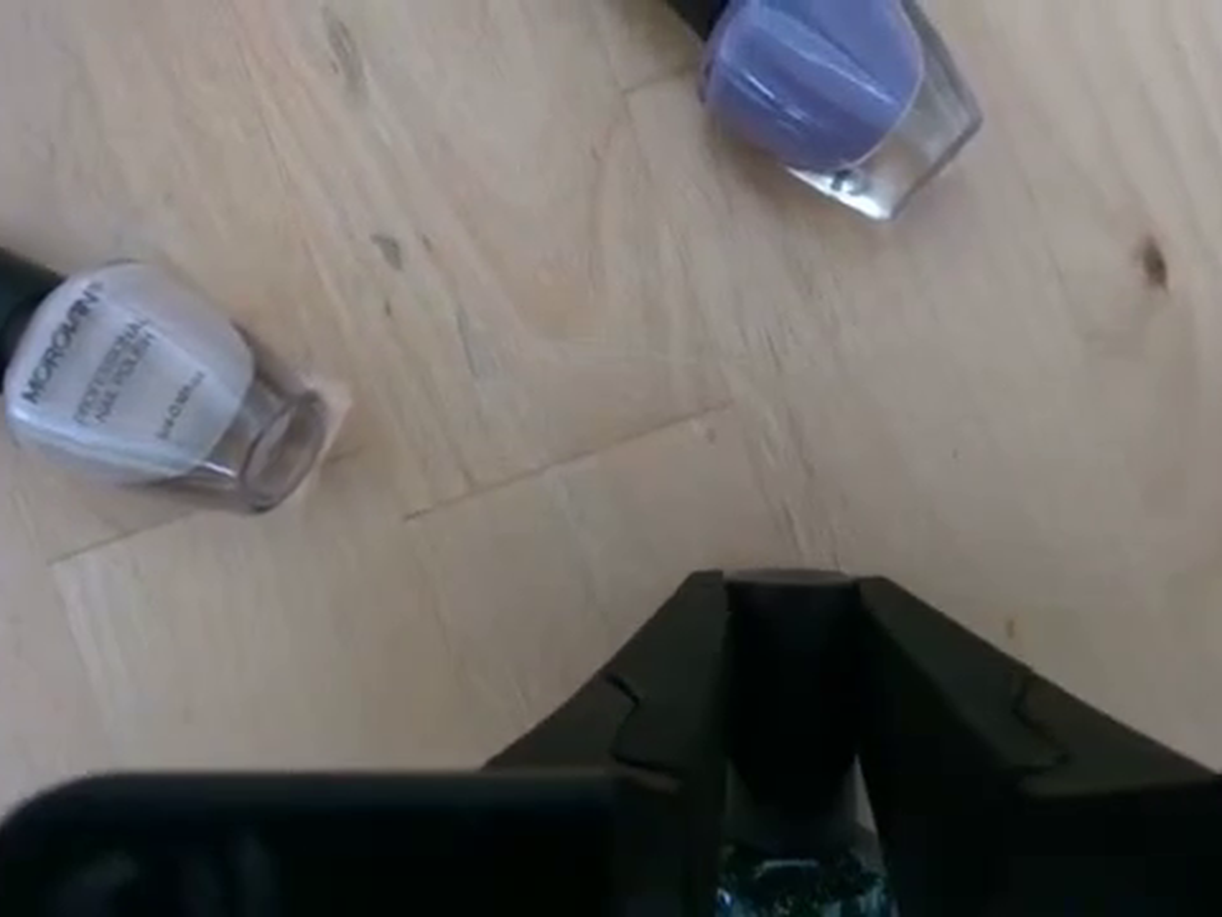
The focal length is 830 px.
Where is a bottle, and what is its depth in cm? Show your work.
Location: (151, 398)
Edges: (66, 465), (119, 263)
Size in pixels = sqrt((119 - 66)^2 + (465 - 263)^2) = 209 px
Actual size ≈ 2.3 cm
Distance from the camera = focal length * actual size / size in pixels = 830 * 2.3 / 209 = 9.1 cm
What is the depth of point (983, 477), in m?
0.11
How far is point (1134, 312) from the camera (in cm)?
10.7
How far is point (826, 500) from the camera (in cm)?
10.4
